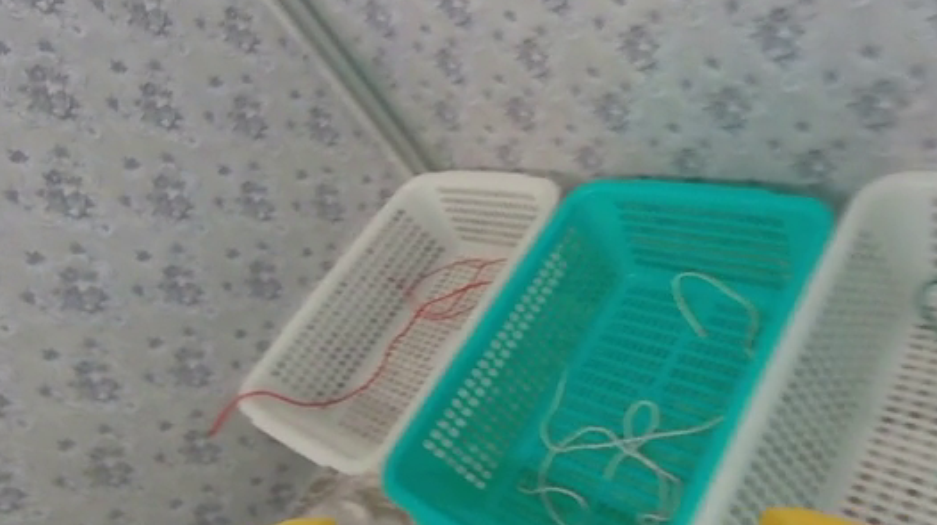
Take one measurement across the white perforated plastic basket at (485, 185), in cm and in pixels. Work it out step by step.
Real size ≈ 36.0 cm
Opposite edges: (295, 451), (482, 171)
Apparent size = √((482 − 295)² + (451 − 171)²) = 337 px
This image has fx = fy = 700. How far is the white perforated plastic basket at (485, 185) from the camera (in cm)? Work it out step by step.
Distance from the camera = focal length × real size ÷ apparent size = 700 × 36.0 ÷ 337 = 74.8 cm
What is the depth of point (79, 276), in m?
0.63
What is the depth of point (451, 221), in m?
0.87
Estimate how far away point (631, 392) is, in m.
0.63
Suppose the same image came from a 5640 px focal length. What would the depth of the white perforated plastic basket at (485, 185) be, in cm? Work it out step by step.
Distance from the camera = focal length × real size ÷ apparent size = 5640 × 36.0 ÷ 337 = 602.5 cm
